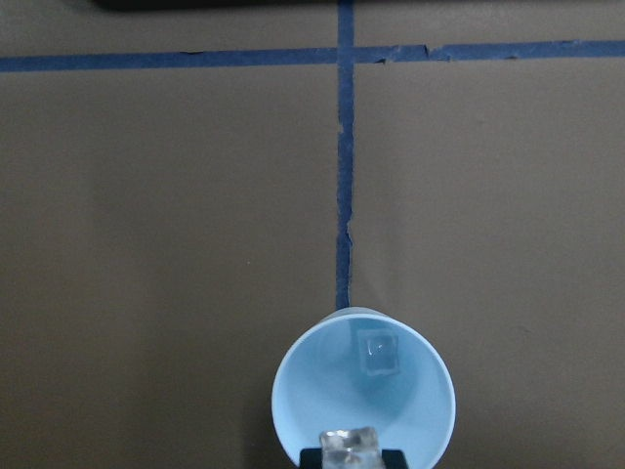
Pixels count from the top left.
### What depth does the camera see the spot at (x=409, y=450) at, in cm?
That's 20.5 cm.

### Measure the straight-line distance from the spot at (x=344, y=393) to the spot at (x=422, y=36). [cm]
Roughly 21.6 cm.

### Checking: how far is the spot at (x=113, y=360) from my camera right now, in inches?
Approximately 11.2 in.

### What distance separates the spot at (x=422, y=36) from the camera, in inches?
10.6 in.

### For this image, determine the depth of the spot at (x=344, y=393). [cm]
About 26.6 cm.

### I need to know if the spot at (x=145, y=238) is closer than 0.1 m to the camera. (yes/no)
no

